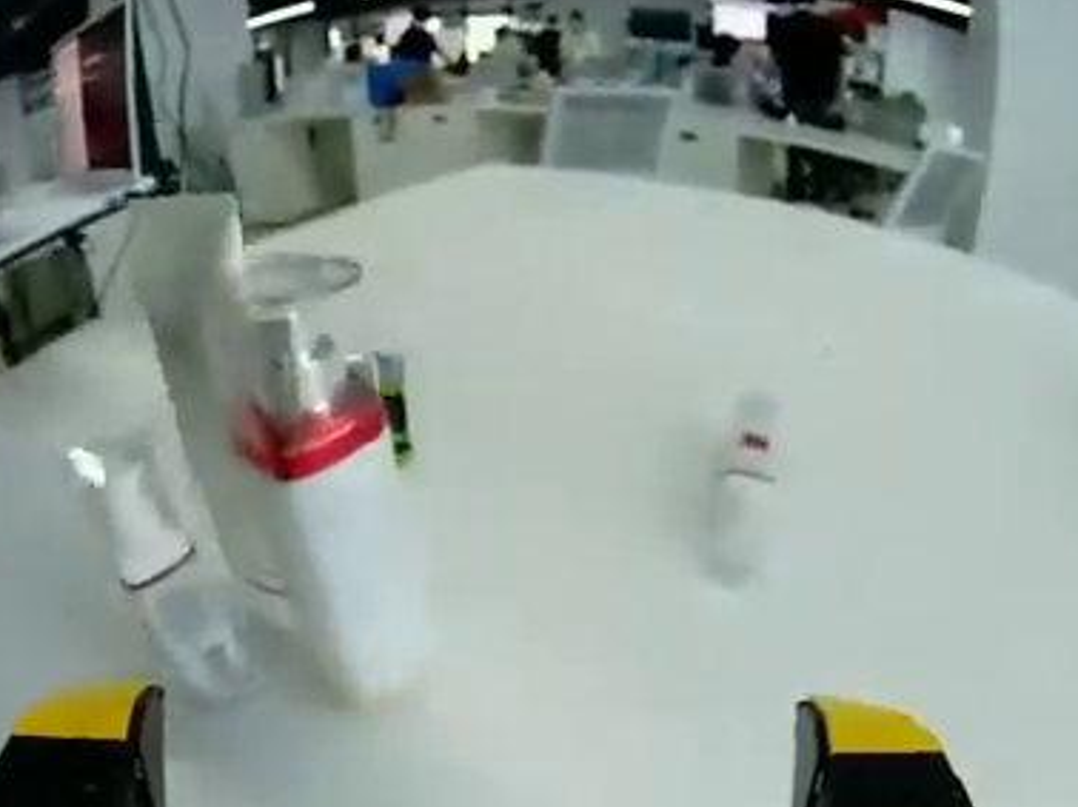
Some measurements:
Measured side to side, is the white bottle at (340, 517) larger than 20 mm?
Yes.

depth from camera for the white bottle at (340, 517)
166 mm.

